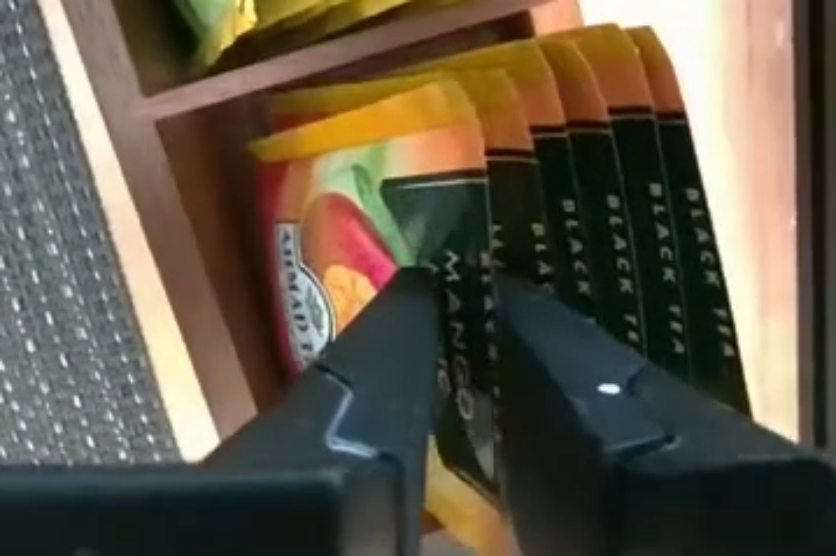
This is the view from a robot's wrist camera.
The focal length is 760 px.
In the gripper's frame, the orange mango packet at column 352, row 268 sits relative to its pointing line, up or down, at 0.4 centimetres up.
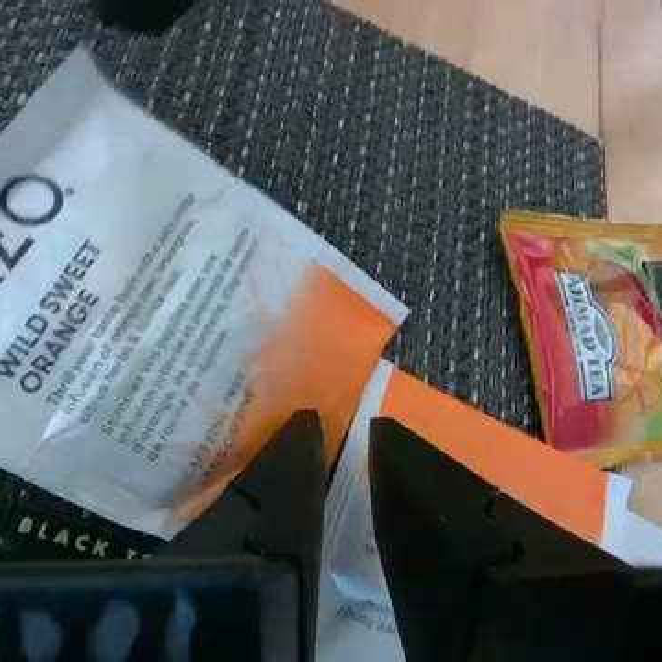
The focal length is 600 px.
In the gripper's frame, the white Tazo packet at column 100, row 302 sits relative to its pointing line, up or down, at 2.6 centimetres up.
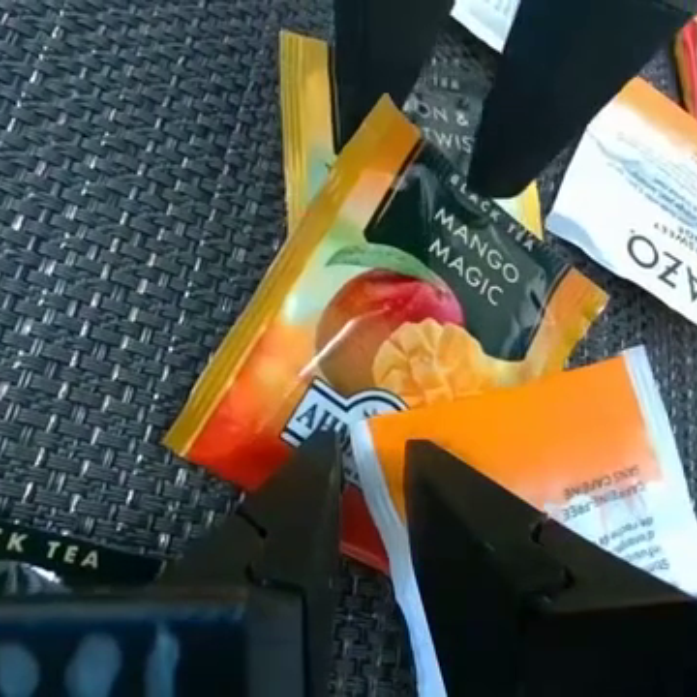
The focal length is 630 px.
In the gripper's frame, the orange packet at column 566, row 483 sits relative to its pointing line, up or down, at 0.6 centimetres down.
